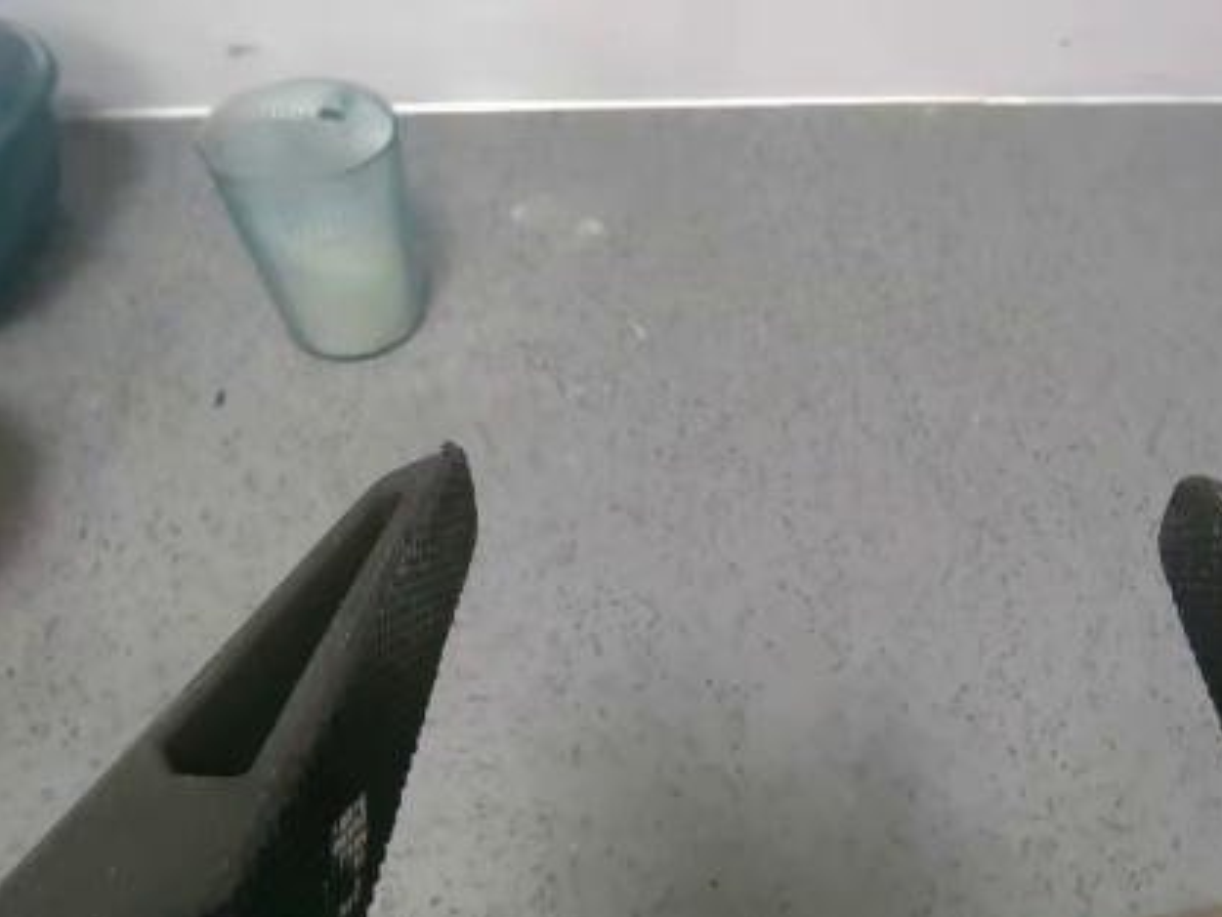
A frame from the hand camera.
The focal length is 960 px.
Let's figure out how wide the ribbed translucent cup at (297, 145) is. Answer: 8 centimeters
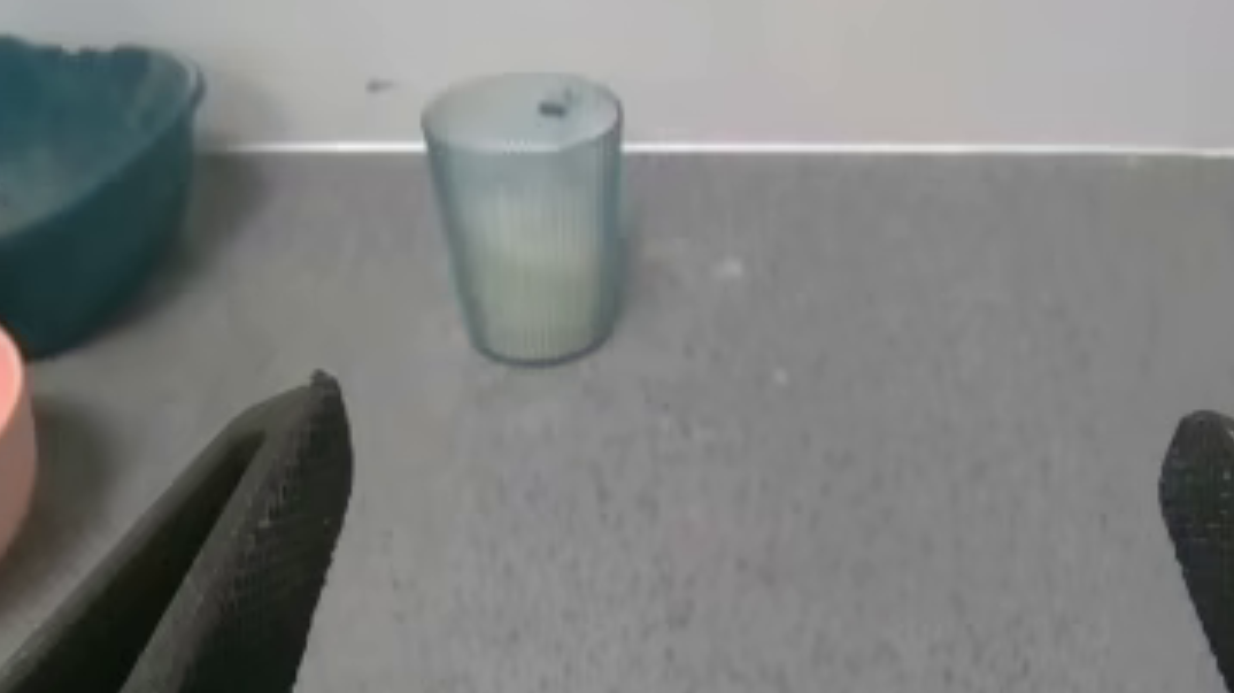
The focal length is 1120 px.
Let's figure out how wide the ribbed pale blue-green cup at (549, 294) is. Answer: 8 centimeters
